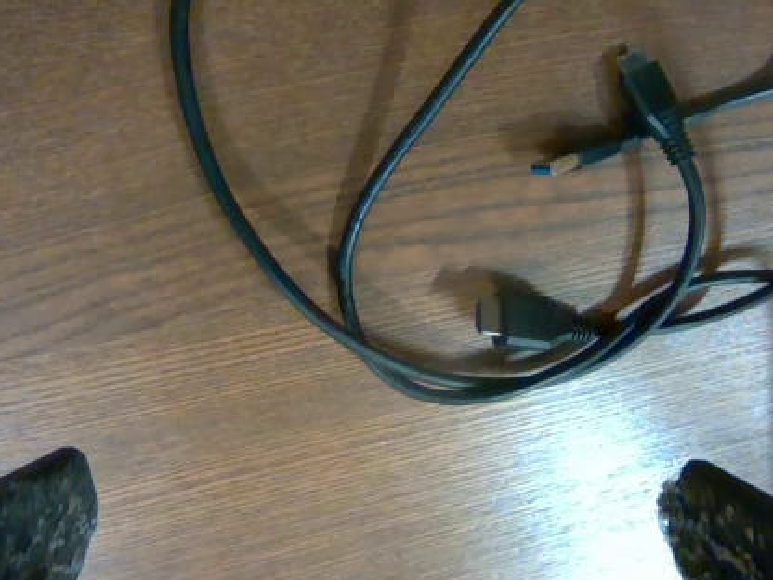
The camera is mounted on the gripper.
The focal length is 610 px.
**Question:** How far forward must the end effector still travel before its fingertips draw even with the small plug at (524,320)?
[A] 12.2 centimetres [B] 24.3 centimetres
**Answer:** A

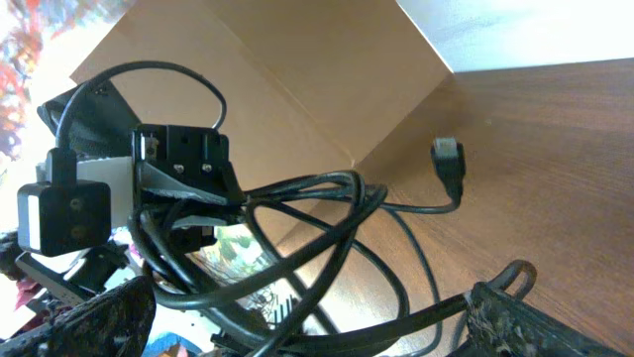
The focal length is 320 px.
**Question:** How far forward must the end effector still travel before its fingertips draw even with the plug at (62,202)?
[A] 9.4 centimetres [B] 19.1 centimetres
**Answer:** A

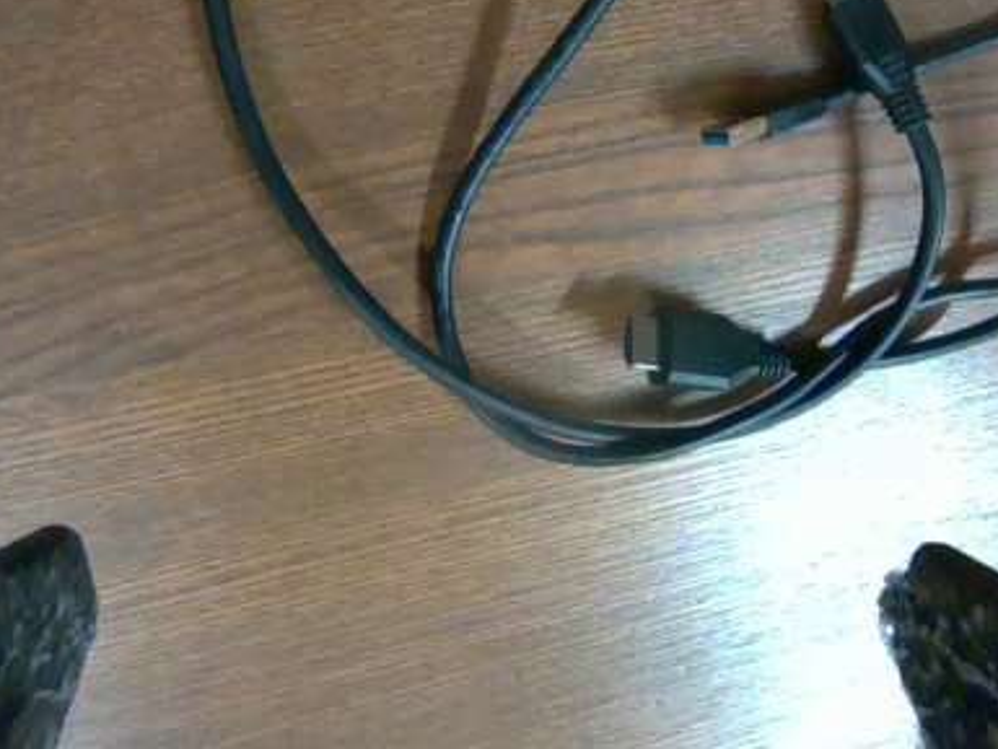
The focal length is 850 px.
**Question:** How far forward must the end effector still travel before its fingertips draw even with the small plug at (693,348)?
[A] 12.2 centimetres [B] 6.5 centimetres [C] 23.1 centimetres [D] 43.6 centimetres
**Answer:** A

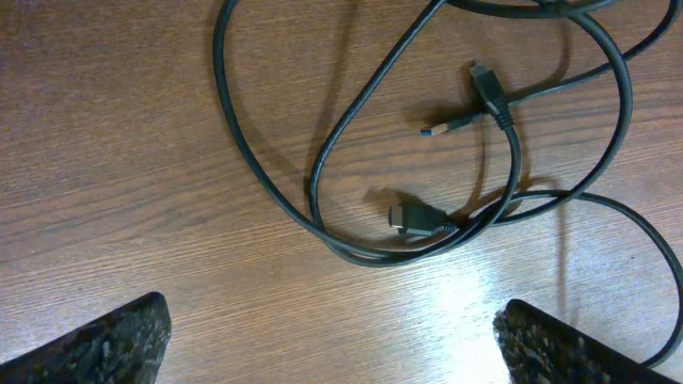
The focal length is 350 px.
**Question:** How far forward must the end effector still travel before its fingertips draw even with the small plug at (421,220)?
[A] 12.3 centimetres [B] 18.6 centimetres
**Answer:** A

